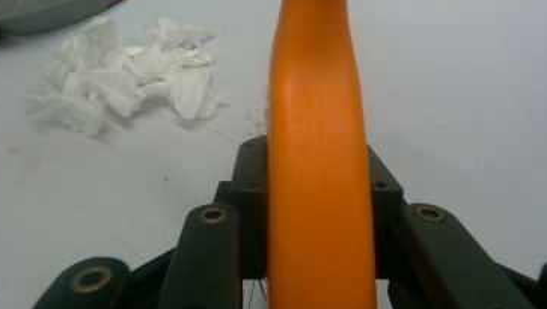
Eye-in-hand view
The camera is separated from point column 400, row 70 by 24 cm.
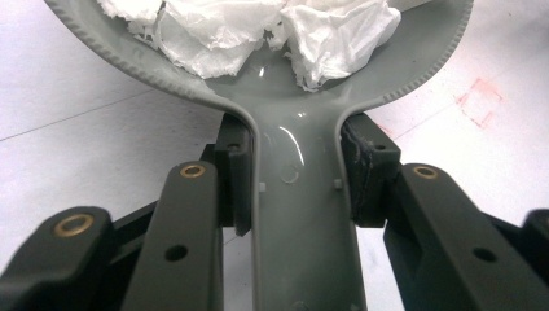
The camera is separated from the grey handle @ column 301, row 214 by 9 cm.
